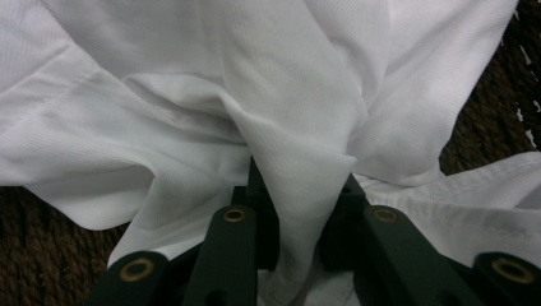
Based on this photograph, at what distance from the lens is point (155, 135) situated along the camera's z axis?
0.115m

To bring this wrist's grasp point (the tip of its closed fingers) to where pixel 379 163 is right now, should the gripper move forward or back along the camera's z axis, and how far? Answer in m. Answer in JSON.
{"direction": "forward", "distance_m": 0.032}

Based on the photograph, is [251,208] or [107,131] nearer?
[251,208]

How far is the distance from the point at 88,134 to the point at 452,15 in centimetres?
16.8

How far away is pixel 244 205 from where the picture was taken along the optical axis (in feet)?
0.243

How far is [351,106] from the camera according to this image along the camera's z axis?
0.292 feet

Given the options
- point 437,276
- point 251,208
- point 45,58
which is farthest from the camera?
point 45,58

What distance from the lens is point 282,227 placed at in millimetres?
78

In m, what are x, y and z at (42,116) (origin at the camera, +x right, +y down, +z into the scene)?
(-0.087, -0.014, 0.105)

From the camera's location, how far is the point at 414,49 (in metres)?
0.134

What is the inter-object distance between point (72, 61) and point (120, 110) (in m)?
0.025

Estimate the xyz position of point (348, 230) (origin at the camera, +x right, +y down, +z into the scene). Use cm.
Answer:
(2.1, 2.1, 7.6)

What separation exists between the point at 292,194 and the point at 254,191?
1.1cm

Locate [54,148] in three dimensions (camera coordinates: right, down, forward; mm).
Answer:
(-79, -2, 101)

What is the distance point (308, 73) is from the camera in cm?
8.2

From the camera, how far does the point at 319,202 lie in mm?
77

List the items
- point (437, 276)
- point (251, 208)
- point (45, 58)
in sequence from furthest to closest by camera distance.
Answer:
point (45, 58), point (251, 208), point (437, 276)

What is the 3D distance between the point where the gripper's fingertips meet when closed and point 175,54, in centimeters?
7.2

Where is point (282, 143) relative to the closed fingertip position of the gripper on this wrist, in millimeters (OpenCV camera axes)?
(-6, -10, -35)

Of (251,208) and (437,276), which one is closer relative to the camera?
(437,276)

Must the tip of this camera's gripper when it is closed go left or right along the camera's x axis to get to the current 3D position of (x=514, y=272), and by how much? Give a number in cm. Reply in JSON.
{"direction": "right", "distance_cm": 4.1}

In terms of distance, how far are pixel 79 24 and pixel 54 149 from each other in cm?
5.2

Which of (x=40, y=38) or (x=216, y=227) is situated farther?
(x=40, y=38)

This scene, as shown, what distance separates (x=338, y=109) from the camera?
0.287ft

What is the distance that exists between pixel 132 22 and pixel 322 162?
9.6 cm

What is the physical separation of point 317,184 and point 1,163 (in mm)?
114

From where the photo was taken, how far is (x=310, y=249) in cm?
8.1
